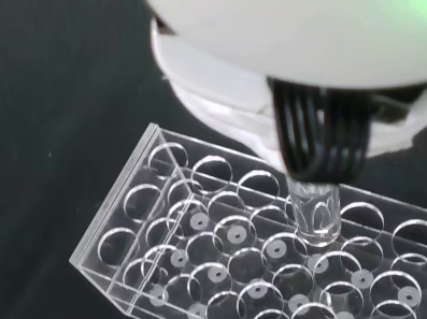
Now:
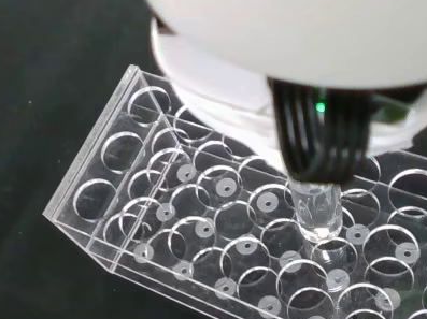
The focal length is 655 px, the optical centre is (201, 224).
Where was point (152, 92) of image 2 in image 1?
[169, 148]
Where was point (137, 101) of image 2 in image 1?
[156, 156]
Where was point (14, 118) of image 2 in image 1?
[35, 169]
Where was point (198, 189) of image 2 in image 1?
[214, 237]
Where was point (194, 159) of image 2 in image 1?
[208, 209]
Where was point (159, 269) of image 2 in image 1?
[175, 310]
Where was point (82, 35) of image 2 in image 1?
[99, 93]
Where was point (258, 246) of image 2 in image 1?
[269, 290]
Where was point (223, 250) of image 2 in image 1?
[238, 294]
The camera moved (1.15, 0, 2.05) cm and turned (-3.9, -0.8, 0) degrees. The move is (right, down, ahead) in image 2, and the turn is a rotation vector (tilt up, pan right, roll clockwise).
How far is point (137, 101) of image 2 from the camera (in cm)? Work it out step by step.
Match in image 1: (156, 156)
Lens distortion: small
With the camera's turn undone = (156, 156) rotated by (3.9, 0.8, 0) degrees = (165, 111)
Shift in x = 165 - 137 = 28 px
Pixels from centre = 165 - 201 = -36 px
Depth = (focal length * move right - pixels from centre * move ahead) / shift = (655 * 1.15 - (-36) * 2.05) / 28 = (753.25 - (-73.8)) / 28 = 827.05 / 28 = 29.5 cm
